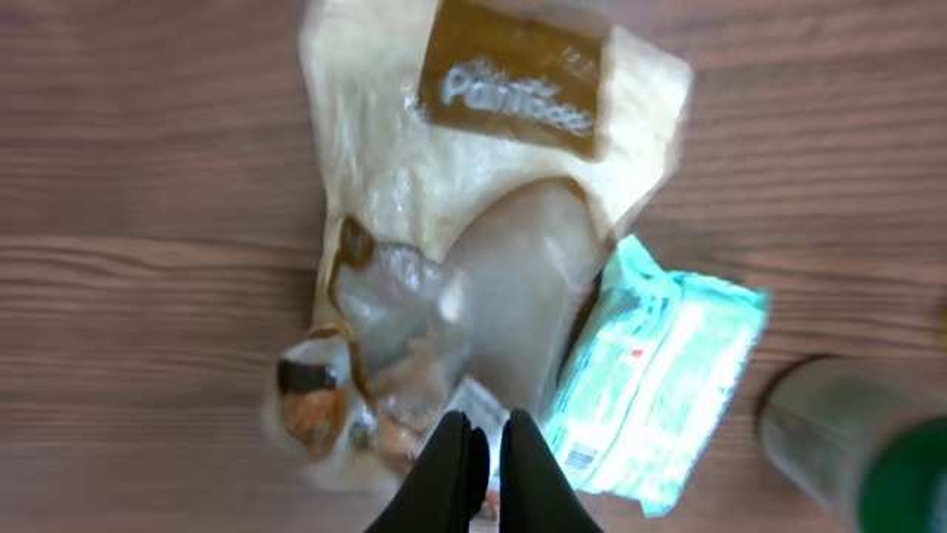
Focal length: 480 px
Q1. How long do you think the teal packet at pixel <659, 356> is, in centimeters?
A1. I'd say 11 cm.

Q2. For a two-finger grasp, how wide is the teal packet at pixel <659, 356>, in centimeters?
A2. I'd estimate 8 cm.

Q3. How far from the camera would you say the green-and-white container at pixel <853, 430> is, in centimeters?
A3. Estimated at 20 cm.

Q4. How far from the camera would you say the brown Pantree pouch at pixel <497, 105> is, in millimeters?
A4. The depth is 198 mm.

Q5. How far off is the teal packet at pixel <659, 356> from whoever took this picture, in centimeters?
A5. The depth is 21 cm.

